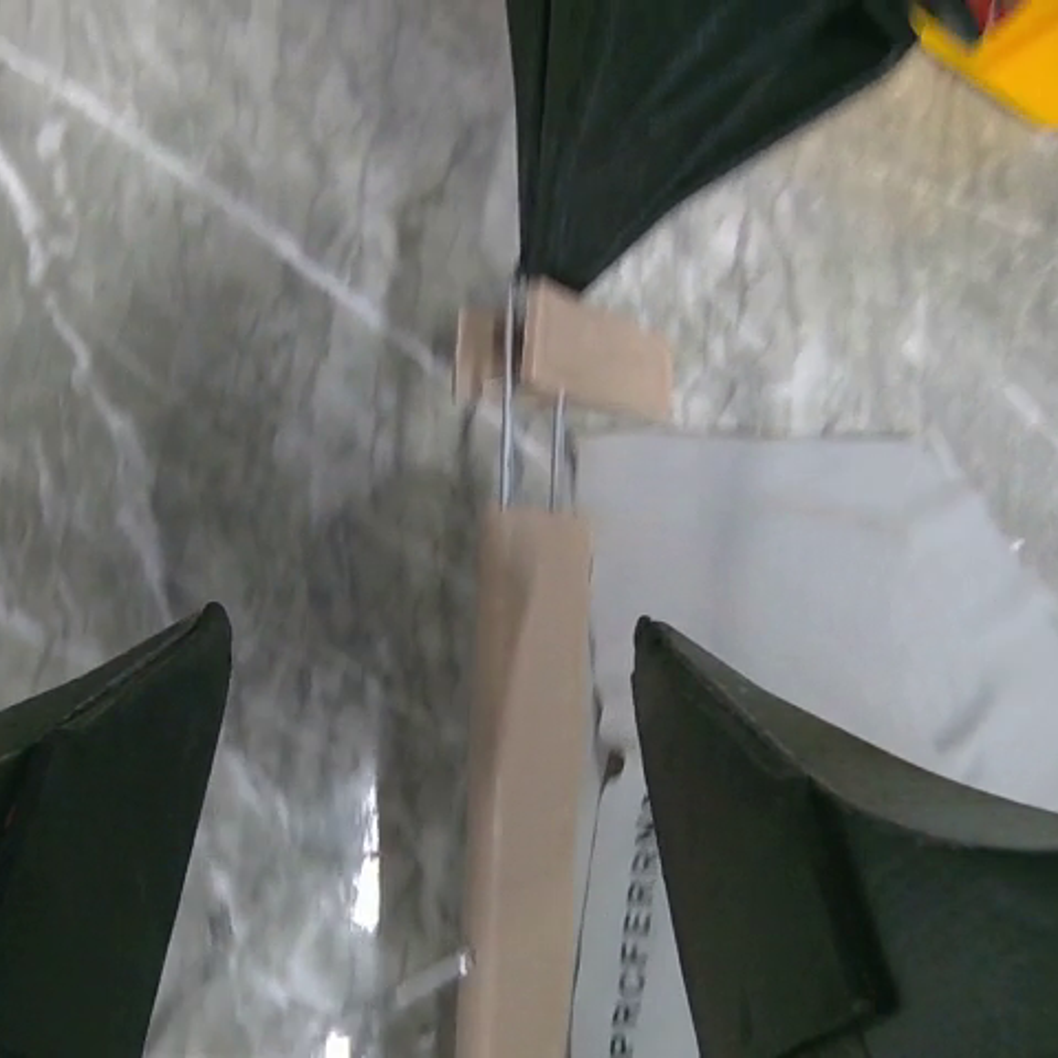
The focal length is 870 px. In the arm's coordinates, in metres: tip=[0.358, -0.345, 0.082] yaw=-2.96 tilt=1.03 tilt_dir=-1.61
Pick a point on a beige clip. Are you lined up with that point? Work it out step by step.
Beige clip: at (587, 353)
Spot straight below the gripper: (350, 633)
Gap right in the image: about 0.039 m
Gap up in the image: about 0.060 m
Image right, in the arm's axes = (cos(yaw), sin(yaw)) = (cos(-2.96), sin(-2.96)) = (-0.984, -0.181)
Image up, in the arm's axes = (-sin(yaw), cos(yaw)) = (0.181, -0.984)
Move = gap right * image right + gap up * image up = 0.039 * (-0.984, -0.181) + 0.060 * (0.181, -0.984) = (-0.028, -0.066) m
New position = tip + move = (0.358, -0.345) + (-0.028, -0.066) = (0.330, -0.411) m
Distance to move = sqrt((-0.028)^2 + (-0.066)^2) = 0.072 m
Lined up (within 0.02 m)? 0.072 >= 0.02, so no
